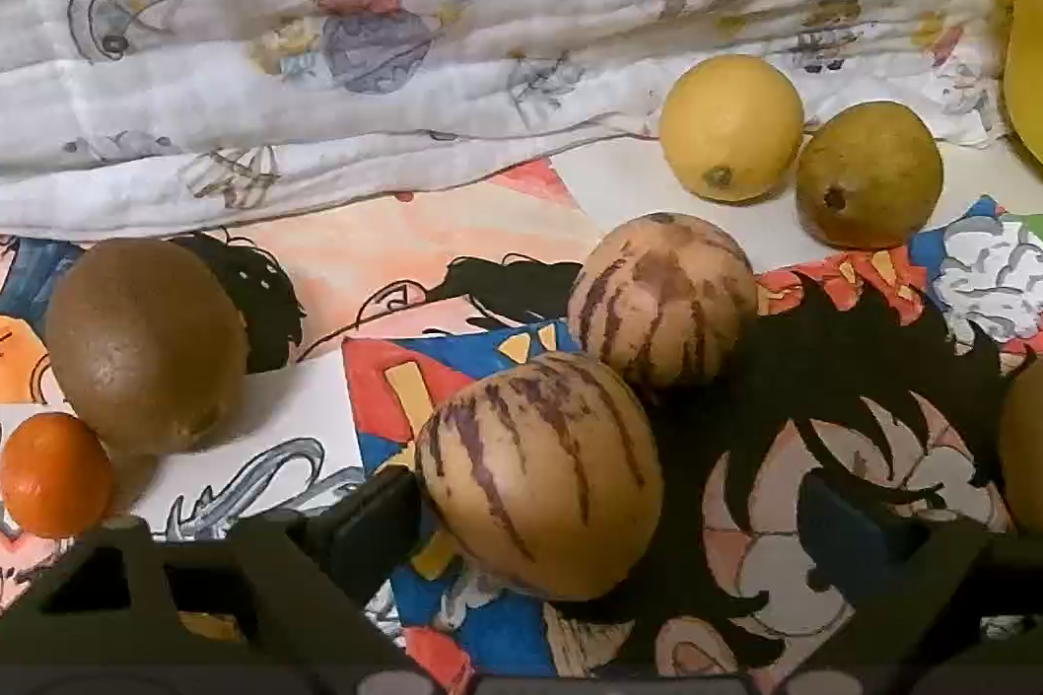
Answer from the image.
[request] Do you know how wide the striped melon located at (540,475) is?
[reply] 4.8 cm
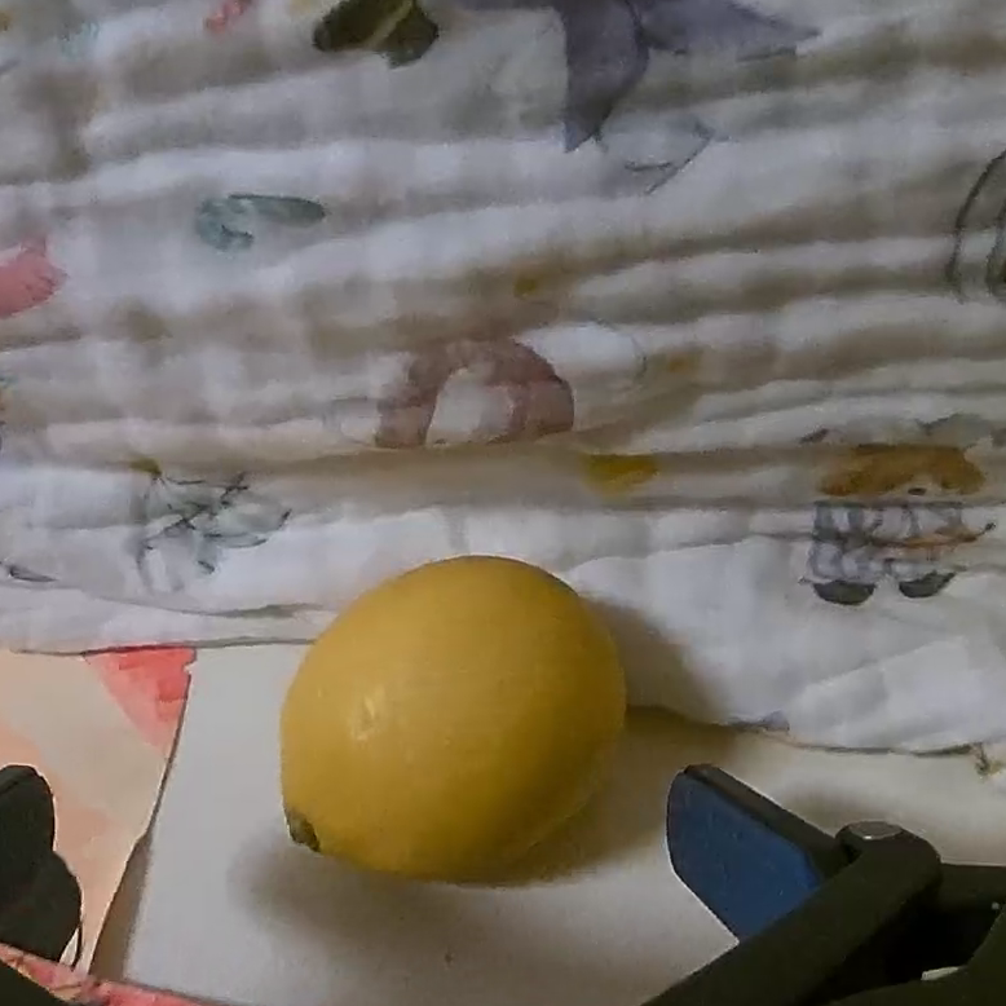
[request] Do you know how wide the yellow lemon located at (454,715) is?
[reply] 5.9 cm
